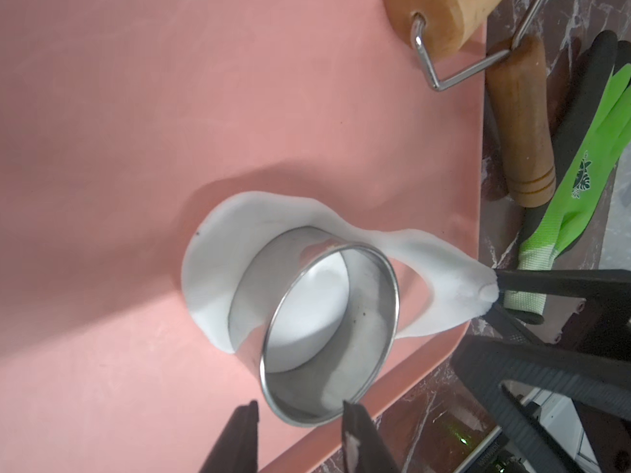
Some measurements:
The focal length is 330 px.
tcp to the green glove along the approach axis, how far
222 mm.
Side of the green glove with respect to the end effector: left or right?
Right.
